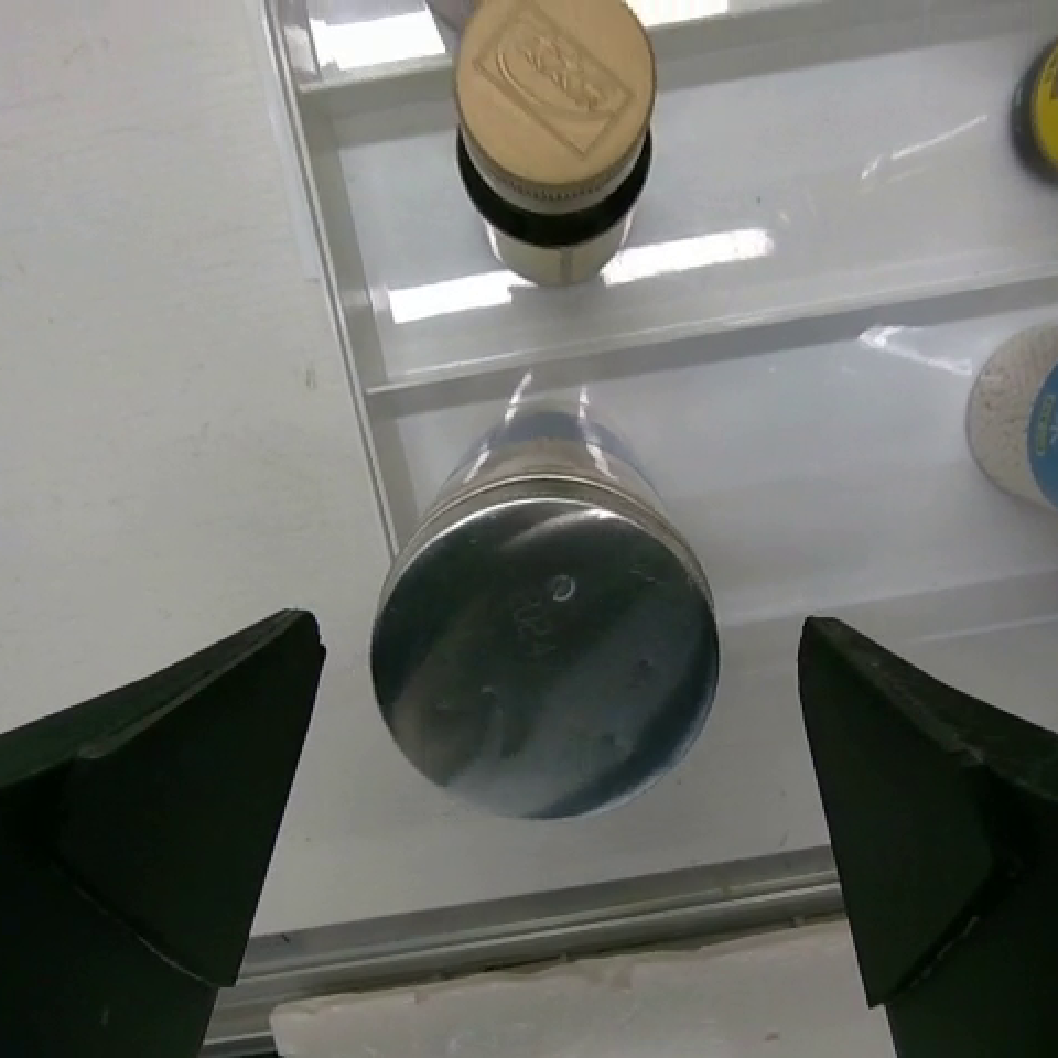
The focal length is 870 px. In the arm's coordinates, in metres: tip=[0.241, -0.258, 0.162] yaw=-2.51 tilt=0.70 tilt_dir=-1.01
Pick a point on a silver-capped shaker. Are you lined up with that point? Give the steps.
Silver-capped shaker: at (545, 684)
Going straight down, the gripper lands at: (554, 634)
Gap right in the picture ~ -0.002 m
Gap up in the picture ~ -0.007 m
Picture right, in the arm's axes = (cos(yaw), sin(yaw)) = (cos(-2.51), sin(-2.51)) = (-0.807, -0.590)
Picture up, in the arm's axes = (-sin(yaw), cos(yaw)) = (0.590, -0.807)
Move = gap right * picture right + gap up * picture up = -0.002 * (-0.807, -0.590) + (-0.007) * (0.590, -0.807) = (-0.003, 0.007) m
Goal = tip + move = (0.241, -0.258) + (-0.003, 0.007) = (0.238, -0.251) m
Distance to move = sqrt((-0.003)**2 + 0.007**2) = 0.008 m
Lined up (within 0.02 m)? 0.008 < 0.02, so yes
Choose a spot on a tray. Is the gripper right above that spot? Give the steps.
Tray: at (779, 331)
Going straight down, the gripper lands at: (554, 634)
Gap right in the picture ~ 0.074 m
Gap up in the picture ~ 0.057 m
Picture right, in the arm's axes = (cos(yaw), sin(yaw)) = (cos(-2.51), sin(-2.51)) = (-0.807, -0.590)
Picture up, in the arm's axes = (-sin(yaw), cos(yaw)) = (0.590, -0.807)
Move = gap right * picture right + gap up * picture up = 0.074 * (-0.807, -0.590) + 0.057 * (0.590, -0.807) = (-0.026, -0.090) m
Goal = tip + move = (0.241, -0.258) + (-0.026, -0.090) = (0.215, -0.348) m
Distance to move = sqrt((-0.026)**2 + (-0.090)**2) = 0.094 m
Lined up (within 0.02 m)? 0.094 >= 0.02, so no
